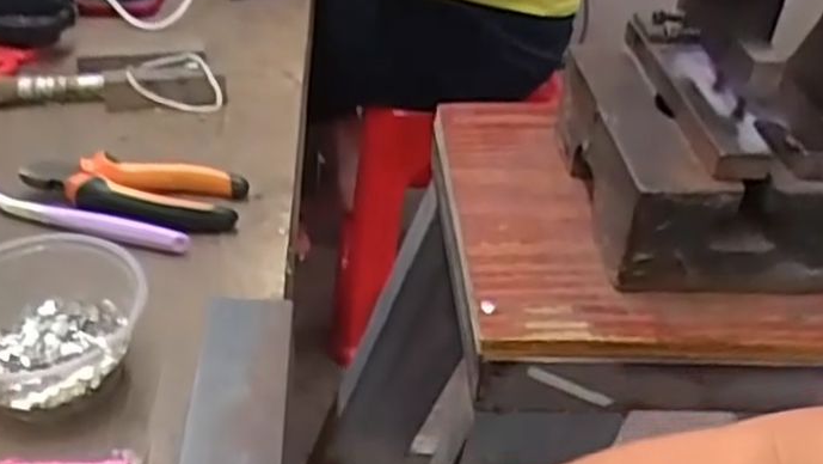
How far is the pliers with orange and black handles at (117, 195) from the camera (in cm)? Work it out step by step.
Edge pixels: (22, 166), (238, 217)
Physical size: about 14.7 cm
Size in pixels = sqrt((238 - 22)^2 + (217 - 166)^2) = 222 px
Focal length: about 890 px
Depth = focal length * physical size / size in pixels = 890 * 14.7 / 222 = 58.9 cm
